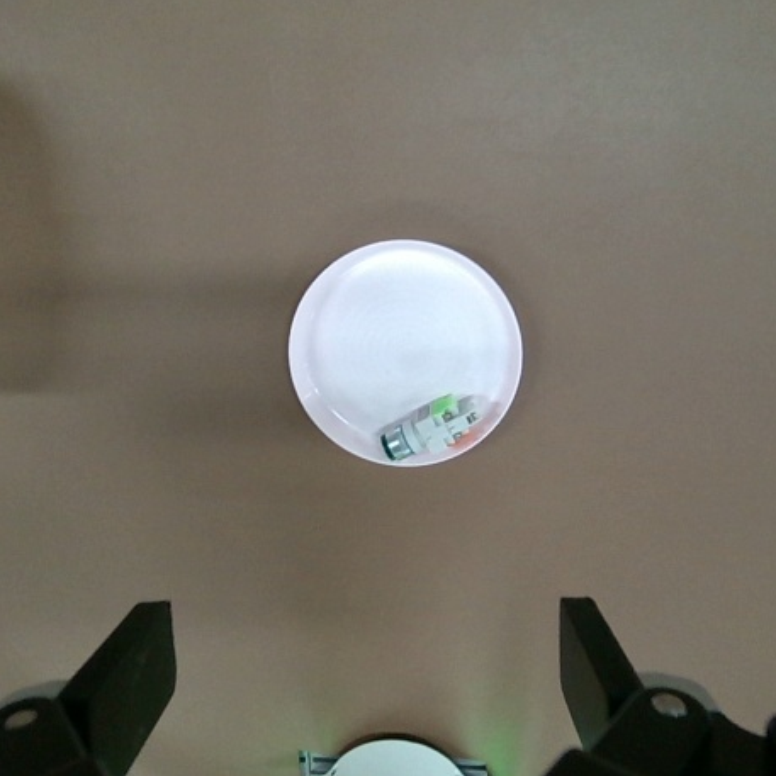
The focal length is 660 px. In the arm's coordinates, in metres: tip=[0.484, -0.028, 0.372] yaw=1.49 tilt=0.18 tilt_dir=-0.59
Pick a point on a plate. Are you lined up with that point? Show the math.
Plate: at (403, 328)
Spot straight below the gripper: (431, 321)
Error right in the picture ≈ -0.023 m
Error up in the picture ≈ -0.006 m
Picture right, in the arm's axes = (cos(yaw), sin(yaw)) = (cos(1.49), sin(1.49)) = (0.081, 0.997)
Picture up, in the arm's axes = (-sin(yaw), cos(yaw)) = (-0.997, 0.081)
Move = error right · picture right + error up · picture up = -0.023 · (0.081, 0.997) + (-0.006) · (-0.997, 0.081) = (0.004, -0.023) m
New position = tip + move = (0.484, -0.028) + (0.004, -0.023) = (0.488, -0.051) m
Length of the move = √(0.004² + (-0.023)²) = 0.023 m
Lined up (within 0.02 m)? 0.023 ≥ 0.02, so no
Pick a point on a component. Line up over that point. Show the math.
Component: at (428, 430)
Spot straight below the gripper: (431, 321)
Error right in the picture ≈ -0.001 m
Error up in the picture ≈ -0.082 m
Picture right, in the arm's axes = (cos(yaw), sin(yaw)) = (cos(1.49), sin(1.49)) = (0.081, 0.997)
Picture up, in the arm's axes = (-sin(yaw), cos(yaw)) = (-0.997, 0.081)
Move = error right · picture right + error up · picture up = -0.001 · (0.081, 0.997) + (-0.082) · (-0.997, 0.081) = (0.082, -0.008) m
New position = tip + move = (0.484, -0.028) + (0.082, -0.008) = (0.566, -0.036) m
Length of the move = √(0.082² + (-0.008)²) = 0.082 m
Lined up to begin with (within 0.02 m)? 0.082 ≥ 0.02, so no
